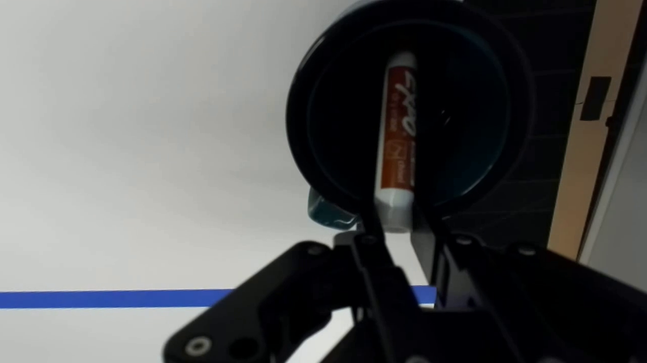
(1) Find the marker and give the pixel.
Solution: <398, 134>
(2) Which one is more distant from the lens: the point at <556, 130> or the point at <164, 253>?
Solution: The point at <164, 253>.
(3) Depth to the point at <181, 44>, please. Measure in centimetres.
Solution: Approx. 23.4 cm.
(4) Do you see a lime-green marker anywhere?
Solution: No.
